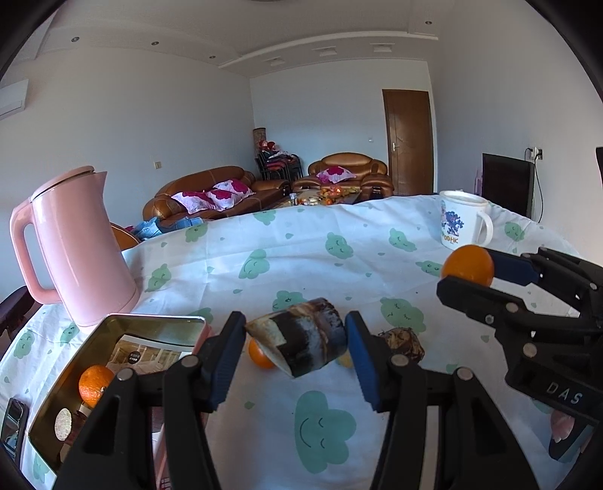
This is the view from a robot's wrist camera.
**Tell me if the surface at (243, 99) is nearer to the camera than 7.4 metres.**
Yes

**how much deeper in the frame is the surface at (377, 79) than the surface at (311, 343)
Give it in metres.**
Around 2.96 metres

**Looking at this photo, what's the depth of the surface at (259, 175) in metres?**
Around 4.24 metres

**Quick check: how far is the surface at (458, 146) from the open metal tin at (150, 320) in metres?**
Around 3.78 metres

**Quick sanity check: the open metal tin at (150, 320) more than 0.08 metres out from the camera?**
Yes

**Please give distance of the surface at (243, 99) from the surface at (311, 343). Give it in metres.**
Around 4.89 metres

**Can you tell how far the surface at (458, 146) is from the camera in metres?**
Around 2.45 metres

